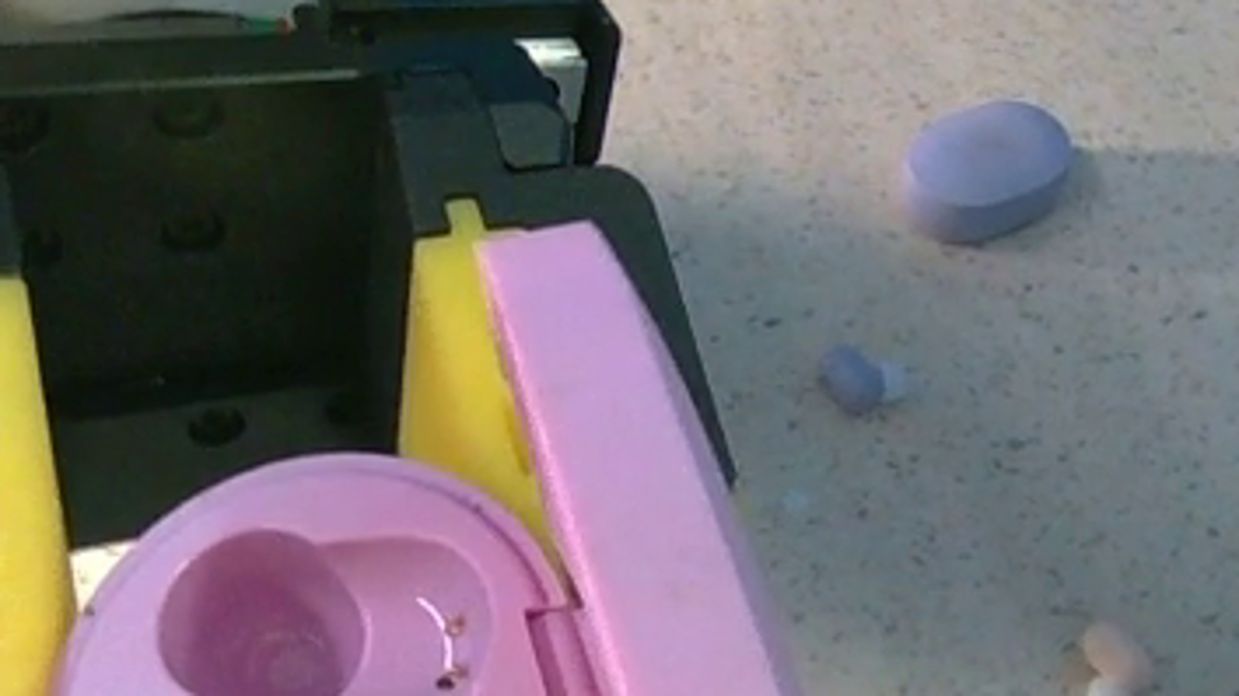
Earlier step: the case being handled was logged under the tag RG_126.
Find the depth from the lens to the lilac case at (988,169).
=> 45.1 cm
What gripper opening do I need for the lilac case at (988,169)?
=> 6.2 cm
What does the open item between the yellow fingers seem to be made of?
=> Hard plastic
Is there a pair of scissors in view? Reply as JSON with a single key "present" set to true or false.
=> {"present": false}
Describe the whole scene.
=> A black gripper with yellow fingers is at the left, with an open pink case between the fingers. On the pale speckled surface to the right are a closed lilac oval item and a small lilac piece with a pale tip. A small peach-coloured object is near the bottom right corner.
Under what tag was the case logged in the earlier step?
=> RG_126
